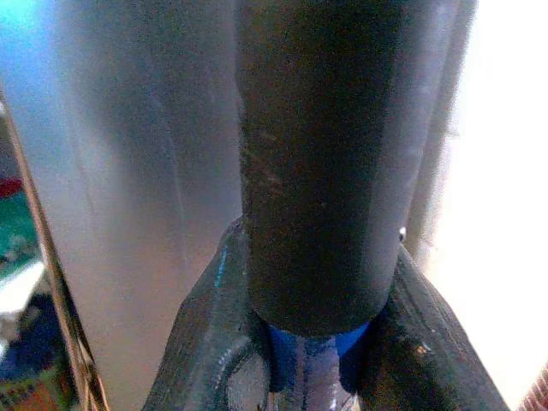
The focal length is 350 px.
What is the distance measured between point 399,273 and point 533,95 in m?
0.583

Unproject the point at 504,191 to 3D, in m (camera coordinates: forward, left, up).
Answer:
(0.556, -0.373, 0.018)

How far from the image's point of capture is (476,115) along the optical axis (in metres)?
0.591

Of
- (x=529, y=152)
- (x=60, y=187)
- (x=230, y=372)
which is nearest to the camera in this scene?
(x=230, y=372)

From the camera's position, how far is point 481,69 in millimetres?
572

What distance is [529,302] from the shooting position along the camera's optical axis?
21.34 inches

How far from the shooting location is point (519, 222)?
21.26 inches

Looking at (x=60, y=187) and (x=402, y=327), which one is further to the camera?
(x=60, y=187)

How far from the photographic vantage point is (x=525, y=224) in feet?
1.744

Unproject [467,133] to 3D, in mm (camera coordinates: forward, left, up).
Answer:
(611, -345, 122)

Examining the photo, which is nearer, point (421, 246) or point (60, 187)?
point (60, 187)

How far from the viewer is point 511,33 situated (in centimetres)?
52.2

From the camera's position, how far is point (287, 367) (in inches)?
2.59

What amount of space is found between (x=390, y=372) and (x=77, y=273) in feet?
1.525

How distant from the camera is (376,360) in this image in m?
0.065

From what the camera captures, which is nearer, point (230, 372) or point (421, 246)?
point (230, 372)

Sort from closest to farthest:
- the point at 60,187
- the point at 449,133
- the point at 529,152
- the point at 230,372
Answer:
1. the point at 230,372
2. the point at 60,187
3. the point at 529,152
4. the point at 449,133

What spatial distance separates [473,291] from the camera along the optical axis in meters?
0.643

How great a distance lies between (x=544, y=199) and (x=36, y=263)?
89.2 cm

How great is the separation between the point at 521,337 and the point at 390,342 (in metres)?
0.662

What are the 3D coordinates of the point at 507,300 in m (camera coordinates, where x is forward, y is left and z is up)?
(0.577, -0.391, -0.162)

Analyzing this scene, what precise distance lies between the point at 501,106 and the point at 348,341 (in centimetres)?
62.3
